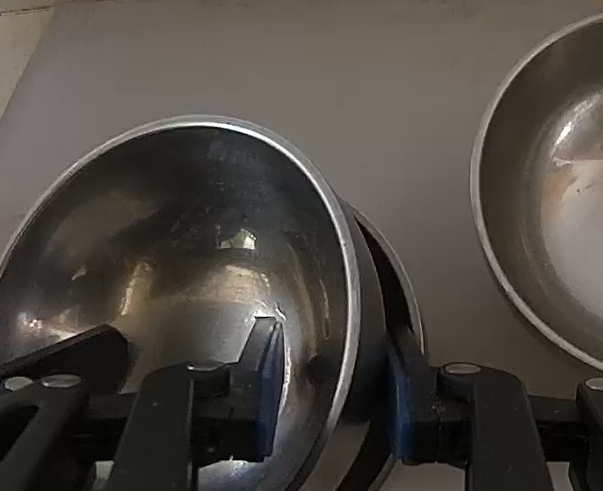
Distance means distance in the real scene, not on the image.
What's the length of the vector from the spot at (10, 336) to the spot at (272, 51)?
Around 17.6 centimetres.
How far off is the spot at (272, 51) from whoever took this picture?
Around 28.0 centimetres.
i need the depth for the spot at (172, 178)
Around 16.0 centimetres.
